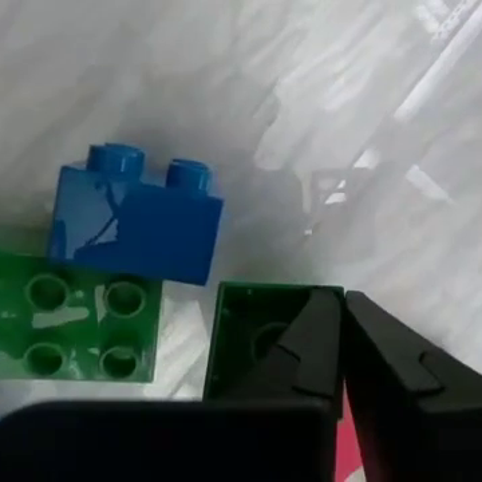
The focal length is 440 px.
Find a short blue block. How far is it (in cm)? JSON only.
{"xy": [137, 222], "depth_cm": 8.5}
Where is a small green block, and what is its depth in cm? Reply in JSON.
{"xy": [251, 336], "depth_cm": 10.2}
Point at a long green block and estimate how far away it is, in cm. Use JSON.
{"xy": [3, 323], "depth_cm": 9.2}
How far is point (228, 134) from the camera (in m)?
0.12
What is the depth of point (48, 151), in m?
0.11
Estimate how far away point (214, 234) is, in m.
0.09
